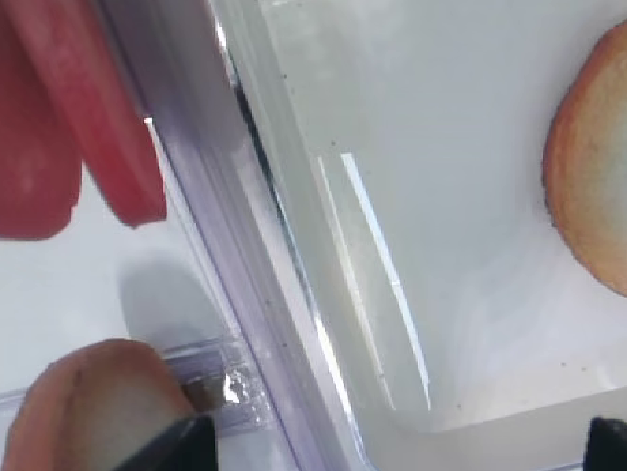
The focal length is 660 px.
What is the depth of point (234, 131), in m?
0.19
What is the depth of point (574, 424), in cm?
24.4
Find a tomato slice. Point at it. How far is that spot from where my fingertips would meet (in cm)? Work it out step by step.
Where the fingertips would meet: pixel (402, 444), depth: about 12.1 cm
Tomato slice: pixel (56, 25), depth: about 10.4 cm
Ahead = object depth - fingertip depth = 10.4 - 12.1 = -1.7 cm
Right of the fingertips: about -5.4 cm
Down from the fingertips: about -6.9 cm
Total distance = sqrt(ahead^2 + right^2 + down^2) = sqrt((-1.7)^2 + (-5.4)^2 + (-6.9)^2) = 8.9 cm
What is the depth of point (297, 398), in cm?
23.6
